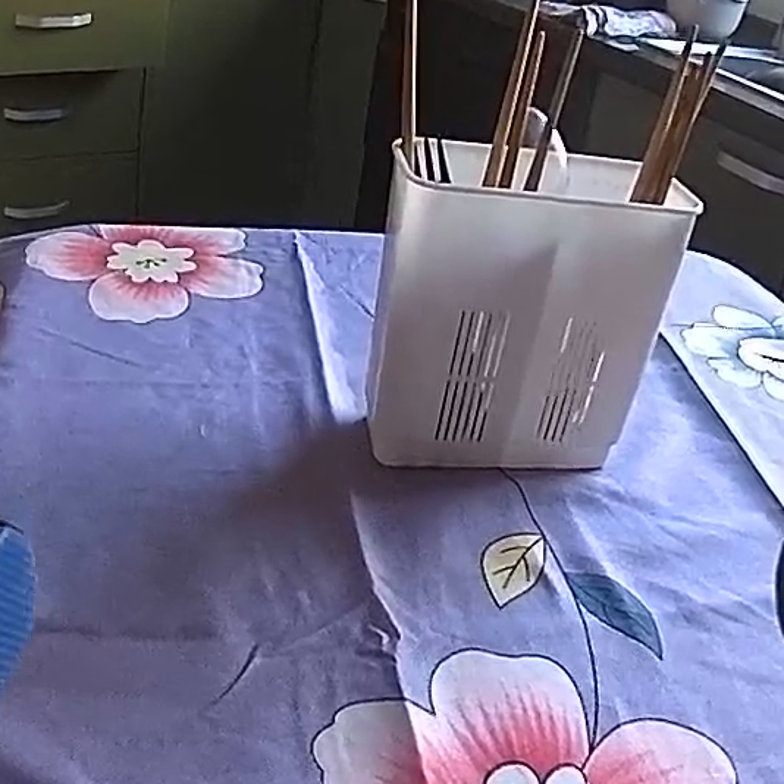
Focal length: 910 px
Determine whether the white utensil holder is narrower than 100 mm.
No
How far is the desk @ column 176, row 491 from me, looking through this camera? Answer in a sentence.
Seen from the camera, the desk lies at a depth of 417 mm.
How far is the white utensil holder from where the picture was taken? Tell me briefly.
The depth at the white utensil holder is 429 mm.
